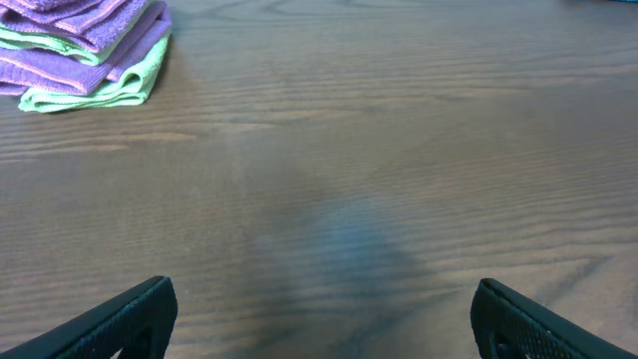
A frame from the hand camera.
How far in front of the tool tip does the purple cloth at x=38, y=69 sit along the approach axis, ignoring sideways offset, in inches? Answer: 9.3 inches
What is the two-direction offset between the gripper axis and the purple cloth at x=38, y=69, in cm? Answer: left: 25.9 centimeters, then up: 3.4 centimeters
